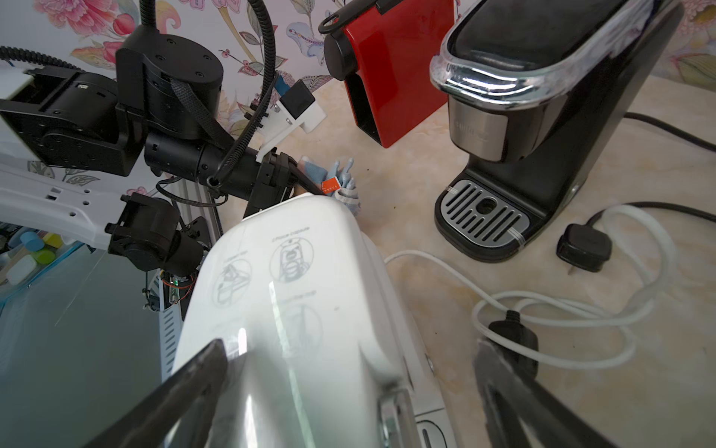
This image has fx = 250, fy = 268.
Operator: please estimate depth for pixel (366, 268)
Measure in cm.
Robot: 10.9 cm
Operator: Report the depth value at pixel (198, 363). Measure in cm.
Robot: 7.9 cm
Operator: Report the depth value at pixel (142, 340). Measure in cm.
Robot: 42.5 cm
